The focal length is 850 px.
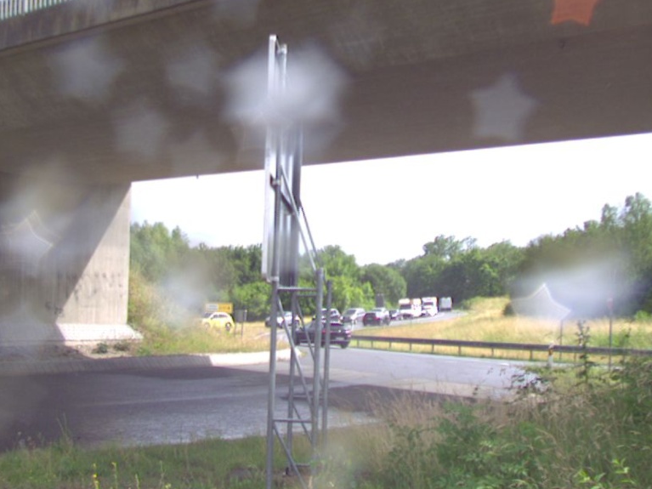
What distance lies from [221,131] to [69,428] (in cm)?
881

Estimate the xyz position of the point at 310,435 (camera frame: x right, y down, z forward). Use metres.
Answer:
(-0.19, 2.18, 9.82)

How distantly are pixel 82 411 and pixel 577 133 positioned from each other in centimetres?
1200

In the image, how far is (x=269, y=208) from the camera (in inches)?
247

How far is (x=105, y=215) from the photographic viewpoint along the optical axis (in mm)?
28244

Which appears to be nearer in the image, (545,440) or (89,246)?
(545,440)

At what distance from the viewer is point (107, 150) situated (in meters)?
20.5

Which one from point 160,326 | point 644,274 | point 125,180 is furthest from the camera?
point 644,274

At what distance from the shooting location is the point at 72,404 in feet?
43.8

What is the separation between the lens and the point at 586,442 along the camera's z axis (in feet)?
23.0

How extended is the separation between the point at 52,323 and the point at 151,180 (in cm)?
543

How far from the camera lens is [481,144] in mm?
20344

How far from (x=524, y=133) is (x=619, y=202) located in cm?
6355

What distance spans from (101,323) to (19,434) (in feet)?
58.4

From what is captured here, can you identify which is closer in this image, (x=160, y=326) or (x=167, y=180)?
(x=167, y=180)

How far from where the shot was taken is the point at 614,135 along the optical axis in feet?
63.4

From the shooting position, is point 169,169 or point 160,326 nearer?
point 169,169

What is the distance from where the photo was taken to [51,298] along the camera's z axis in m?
26.2

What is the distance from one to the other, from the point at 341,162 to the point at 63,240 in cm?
984

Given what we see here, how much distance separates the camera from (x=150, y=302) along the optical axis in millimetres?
30384

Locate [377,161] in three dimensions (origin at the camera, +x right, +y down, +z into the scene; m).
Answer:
(1.28, -2.06, 22.25)

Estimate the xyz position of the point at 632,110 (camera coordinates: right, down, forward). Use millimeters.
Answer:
(5703, -2432, 16687)

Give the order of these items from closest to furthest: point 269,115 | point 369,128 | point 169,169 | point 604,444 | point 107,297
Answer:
point 269,115
point 604,444
point 369,128
point 169,169
point 107,297
